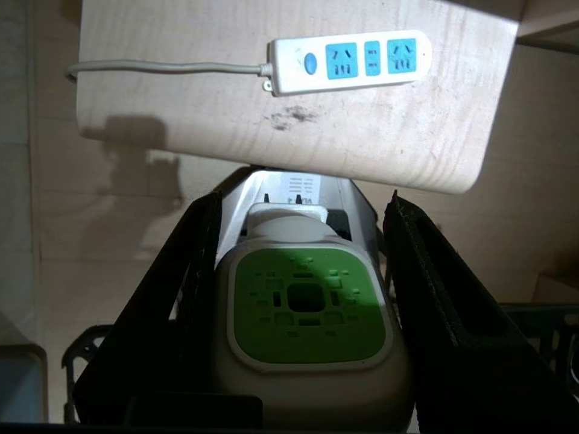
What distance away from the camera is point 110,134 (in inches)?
15.82

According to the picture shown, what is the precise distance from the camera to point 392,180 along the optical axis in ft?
1.610

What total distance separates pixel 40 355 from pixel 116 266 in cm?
37.7

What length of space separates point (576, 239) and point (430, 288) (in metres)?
1.703

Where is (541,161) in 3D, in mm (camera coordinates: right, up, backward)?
(881, 193, -1418)

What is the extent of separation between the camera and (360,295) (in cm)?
9.2

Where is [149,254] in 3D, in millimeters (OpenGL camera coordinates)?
(-431, -115, -1193)

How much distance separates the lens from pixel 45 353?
1.180 metres

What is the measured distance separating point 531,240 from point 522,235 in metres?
0.041

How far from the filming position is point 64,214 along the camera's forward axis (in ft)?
3.657

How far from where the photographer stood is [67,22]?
100.1cm

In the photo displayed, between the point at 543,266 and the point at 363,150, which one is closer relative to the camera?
the point at 363,150

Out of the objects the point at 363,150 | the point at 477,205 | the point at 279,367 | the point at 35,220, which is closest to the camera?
the point at 279,367

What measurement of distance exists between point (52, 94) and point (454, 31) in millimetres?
1019

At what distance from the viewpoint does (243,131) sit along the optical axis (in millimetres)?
430

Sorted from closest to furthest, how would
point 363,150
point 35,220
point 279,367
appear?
point 279,367 < point 363,150 < point 35,220

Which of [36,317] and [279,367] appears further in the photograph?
[36,317]

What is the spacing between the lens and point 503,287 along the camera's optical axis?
143.7 centimetres

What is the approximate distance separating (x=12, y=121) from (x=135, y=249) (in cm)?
48.0

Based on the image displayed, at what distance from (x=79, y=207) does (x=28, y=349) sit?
0.477m

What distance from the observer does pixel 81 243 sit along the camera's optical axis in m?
1.143

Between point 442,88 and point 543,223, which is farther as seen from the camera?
point 543,223

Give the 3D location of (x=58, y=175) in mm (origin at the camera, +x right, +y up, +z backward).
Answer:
(-659, 119, -1089)
